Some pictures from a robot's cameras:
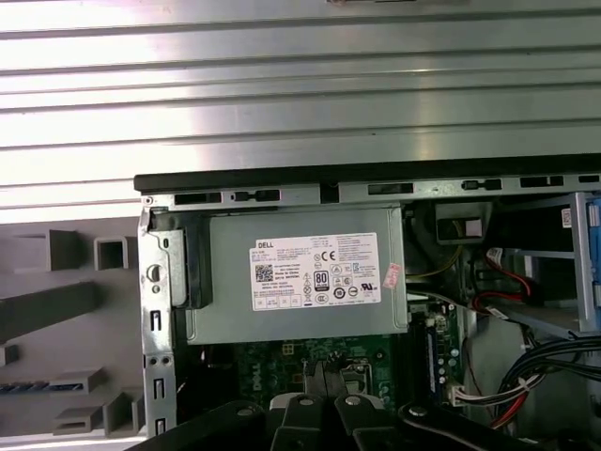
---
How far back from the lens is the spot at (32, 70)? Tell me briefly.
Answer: I'd say 382 mm.
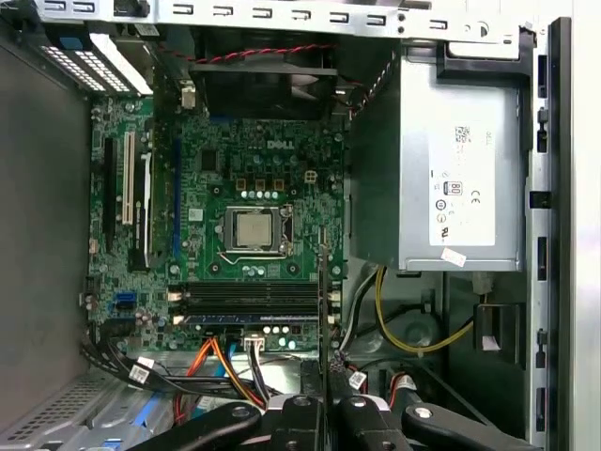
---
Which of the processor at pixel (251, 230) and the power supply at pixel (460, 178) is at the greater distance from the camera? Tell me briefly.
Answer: Probably the processor.
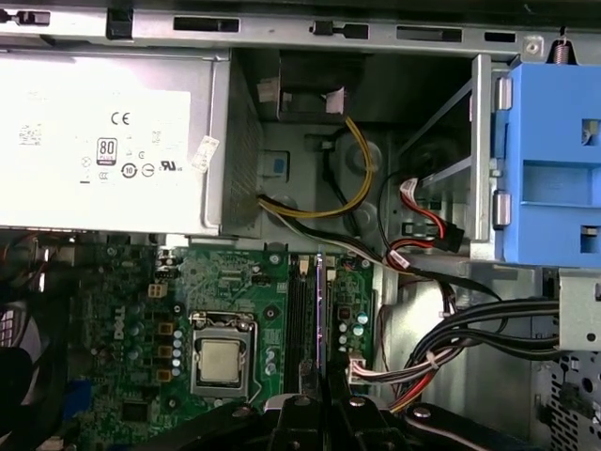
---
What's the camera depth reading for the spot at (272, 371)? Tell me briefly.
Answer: Around 291 mm.
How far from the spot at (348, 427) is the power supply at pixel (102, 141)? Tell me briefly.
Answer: Close to 147 mm.
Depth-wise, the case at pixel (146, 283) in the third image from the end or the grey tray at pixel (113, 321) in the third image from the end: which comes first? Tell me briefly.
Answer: The nearer one is the case.
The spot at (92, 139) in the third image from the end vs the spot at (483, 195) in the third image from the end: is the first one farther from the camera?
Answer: yes
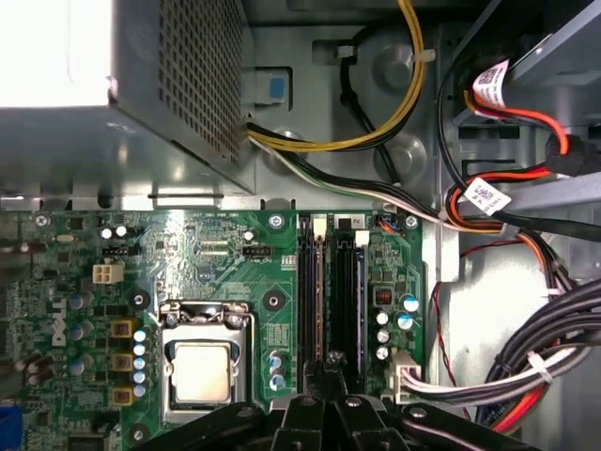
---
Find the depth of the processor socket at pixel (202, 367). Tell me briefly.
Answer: That's 197 mm.
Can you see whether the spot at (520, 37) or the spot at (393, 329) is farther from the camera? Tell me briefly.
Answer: I'd go with the spot at (393, 329).
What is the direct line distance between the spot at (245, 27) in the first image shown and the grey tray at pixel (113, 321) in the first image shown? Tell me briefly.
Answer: It comes to 330 mm.
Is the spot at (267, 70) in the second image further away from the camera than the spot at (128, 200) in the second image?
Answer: no
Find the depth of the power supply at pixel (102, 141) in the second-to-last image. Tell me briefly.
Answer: 160 mm or so.
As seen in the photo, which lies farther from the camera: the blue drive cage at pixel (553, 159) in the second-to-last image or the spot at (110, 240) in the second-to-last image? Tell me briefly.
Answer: My answer is the spot at (110, 240) in the second-to-last image.
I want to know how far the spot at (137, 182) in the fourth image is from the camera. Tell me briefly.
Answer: Approximately 162 mm.
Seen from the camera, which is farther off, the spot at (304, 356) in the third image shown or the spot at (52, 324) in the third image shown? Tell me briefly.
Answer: Farther: the spot at (304, 356) in the third image shown
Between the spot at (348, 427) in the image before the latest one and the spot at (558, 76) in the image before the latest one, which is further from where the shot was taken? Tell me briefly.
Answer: The spot at (558, 76) in the image before the latest one lies farther out.
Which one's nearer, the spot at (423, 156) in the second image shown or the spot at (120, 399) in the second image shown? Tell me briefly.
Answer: Going with the spot at (423, 156) in the second image shown.
